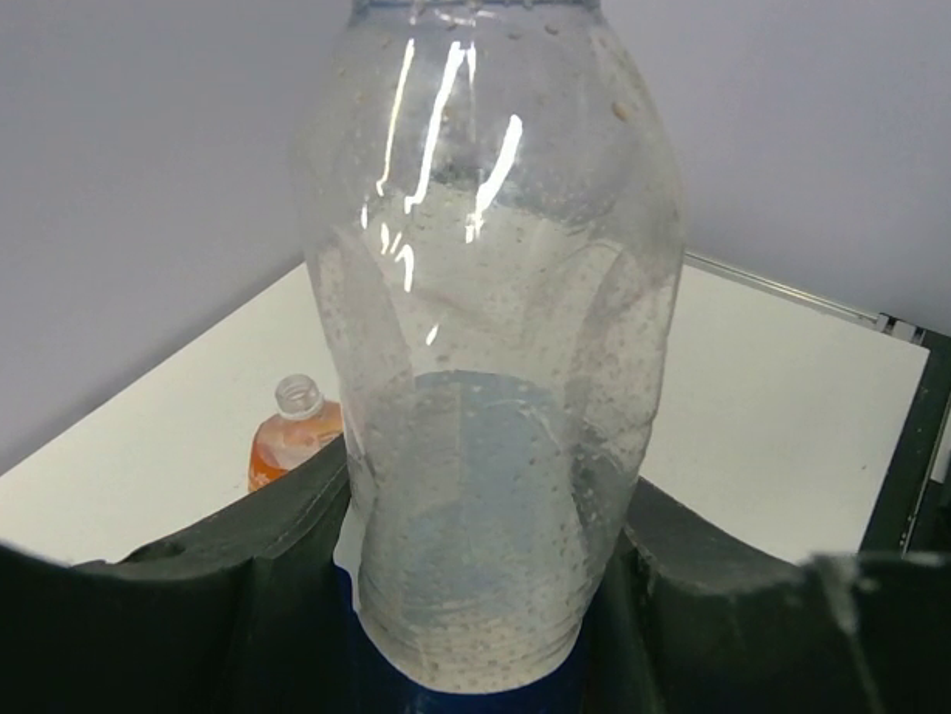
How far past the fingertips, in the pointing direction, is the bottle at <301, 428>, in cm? Depth-wise, along the approach, the bottle at <301, 428> lies in front of the fingers by 16.5 centimetres.
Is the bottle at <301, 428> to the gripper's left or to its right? The bottle at <301, 428> is positioned to the gripper's left.
